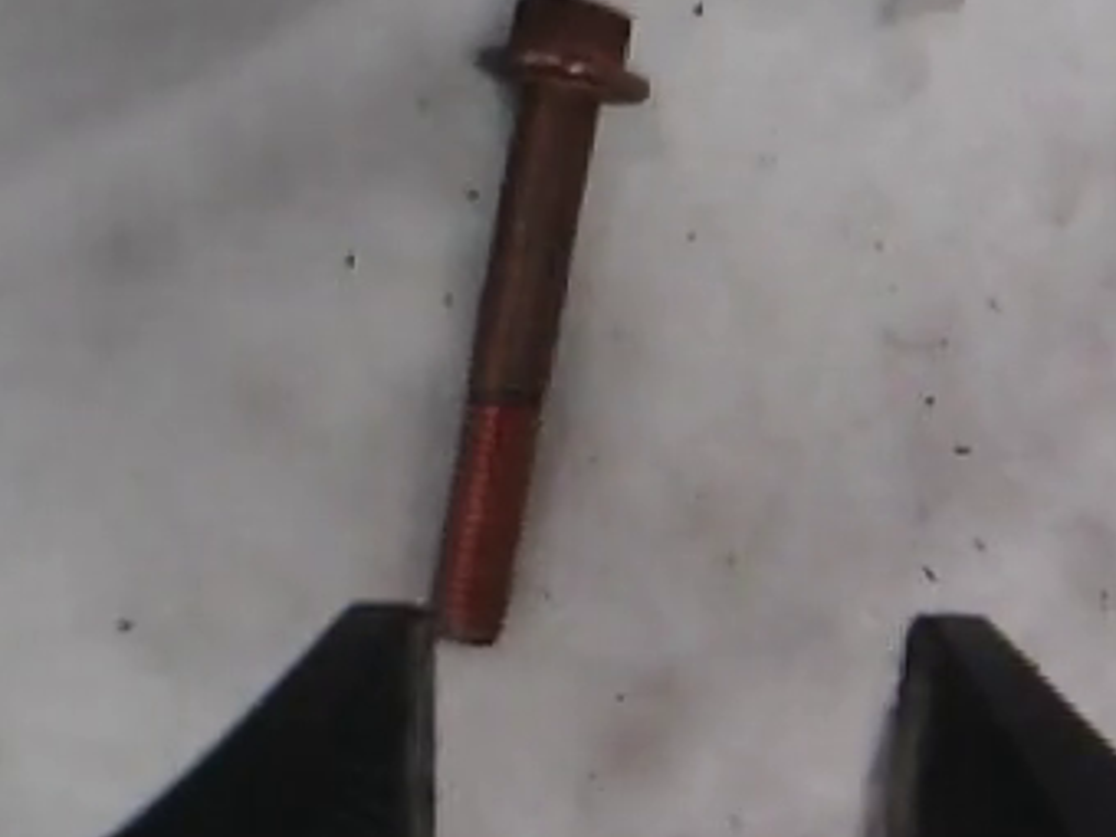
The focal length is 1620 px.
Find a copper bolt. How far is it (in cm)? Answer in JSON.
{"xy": [566, 50], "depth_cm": 18.4}
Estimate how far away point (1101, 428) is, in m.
0.227
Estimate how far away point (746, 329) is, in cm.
20.9
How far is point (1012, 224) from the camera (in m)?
0.224
